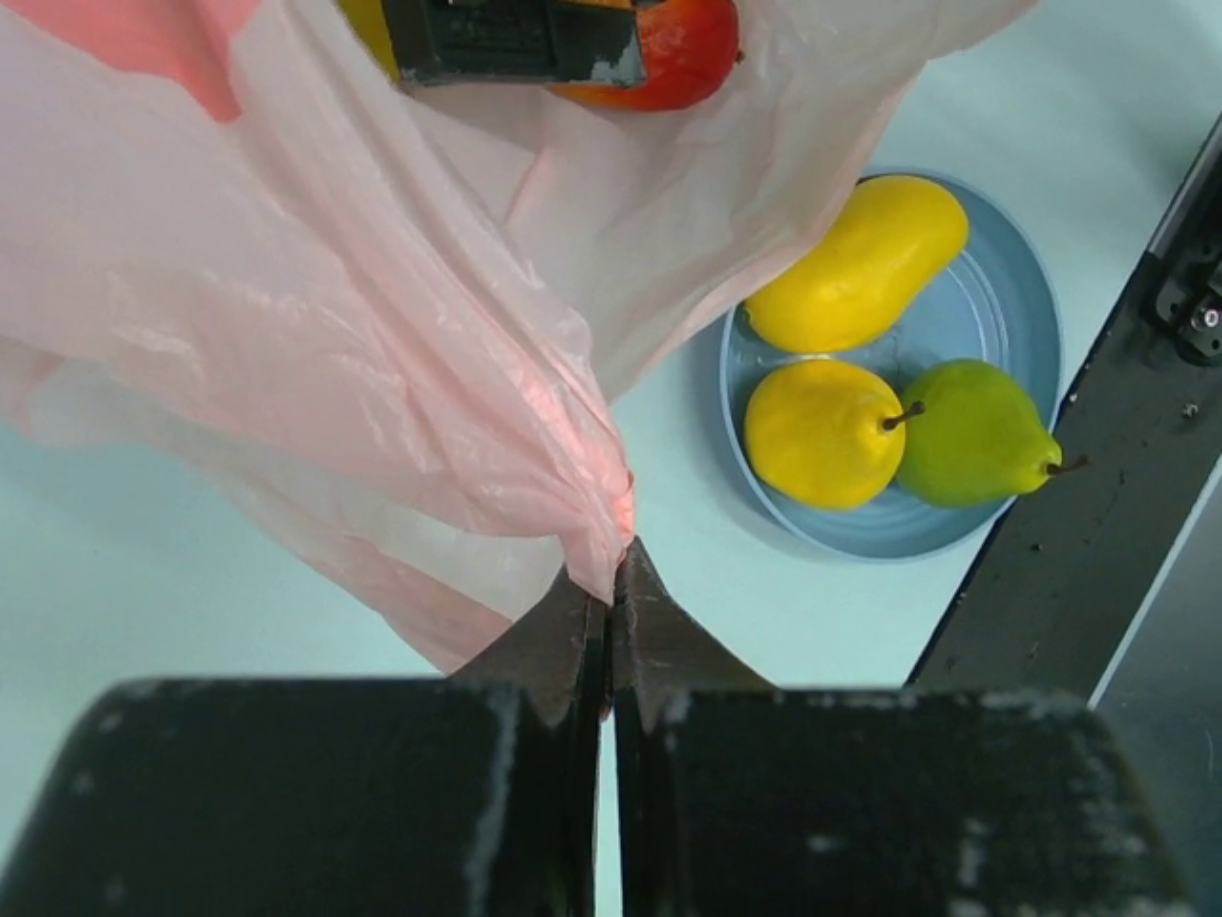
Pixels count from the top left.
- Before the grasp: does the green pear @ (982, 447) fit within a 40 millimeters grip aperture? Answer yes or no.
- No
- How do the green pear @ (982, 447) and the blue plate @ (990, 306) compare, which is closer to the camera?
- The green pear
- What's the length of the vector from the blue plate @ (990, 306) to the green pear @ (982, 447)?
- About 111 millimeters
